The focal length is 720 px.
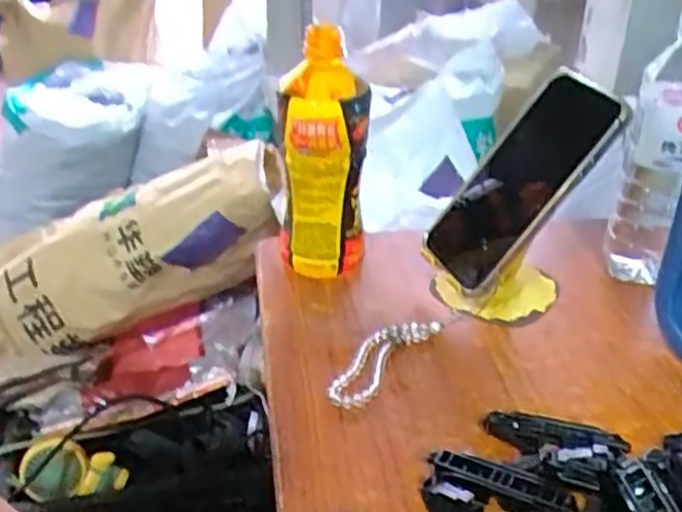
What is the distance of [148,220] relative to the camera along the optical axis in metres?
0.826

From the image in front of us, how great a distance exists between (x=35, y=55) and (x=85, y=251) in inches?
37.16

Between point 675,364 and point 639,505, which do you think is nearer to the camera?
point 639,505

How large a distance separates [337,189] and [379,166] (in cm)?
47.7

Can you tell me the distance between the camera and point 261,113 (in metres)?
1.309

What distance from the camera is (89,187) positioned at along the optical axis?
131.9 cm

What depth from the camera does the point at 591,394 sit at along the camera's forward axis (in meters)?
0.476

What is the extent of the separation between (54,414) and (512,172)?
568 millimetres

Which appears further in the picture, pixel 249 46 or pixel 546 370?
pixel 249 46

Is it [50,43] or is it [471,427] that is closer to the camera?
[471,427]

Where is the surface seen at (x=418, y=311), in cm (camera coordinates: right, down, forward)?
(5.9, 4.2, 54.7)

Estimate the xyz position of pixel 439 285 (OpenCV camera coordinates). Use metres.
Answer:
(0.076, 0.023, 0.564)

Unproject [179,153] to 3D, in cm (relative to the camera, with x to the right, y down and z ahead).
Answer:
(-28.2, -17.8, 126.3)

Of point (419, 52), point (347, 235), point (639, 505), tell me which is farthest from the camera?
point (419, 52)

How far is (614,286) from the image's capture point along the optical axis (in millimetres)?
597

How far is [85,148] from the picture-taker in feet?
4.311

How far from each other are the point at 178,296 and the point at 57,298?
142 mm

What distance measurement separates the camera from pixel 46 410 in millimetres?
823

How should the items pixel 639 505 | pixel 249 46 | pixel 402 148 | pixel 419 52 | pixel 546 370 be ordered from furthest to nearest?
pixel 419 52
pixel 249 46
pixel 402 148
pixel 546 370
pixel 639 505

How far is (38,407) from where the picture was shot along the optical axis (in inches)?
32.45

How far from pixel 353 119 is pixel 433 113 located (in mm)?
551

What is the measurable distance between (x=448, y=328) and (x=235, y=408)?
1.530 ft

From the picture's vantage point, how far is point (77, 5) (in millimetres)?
1565
